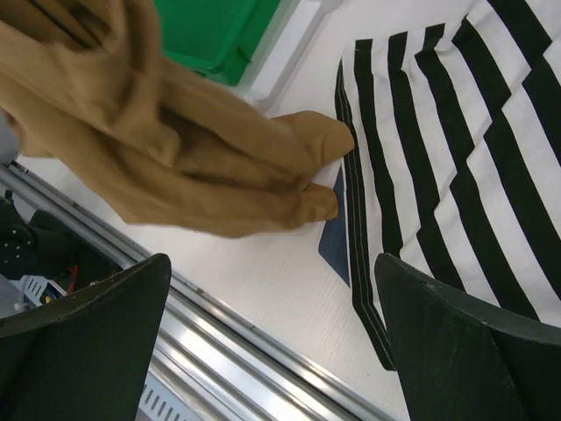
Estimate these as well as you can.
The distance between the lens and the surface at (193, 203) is 262 mm.
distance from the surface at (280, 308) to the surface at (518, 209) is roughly 242 mm
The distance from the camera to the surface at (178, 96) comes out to 231 mm.
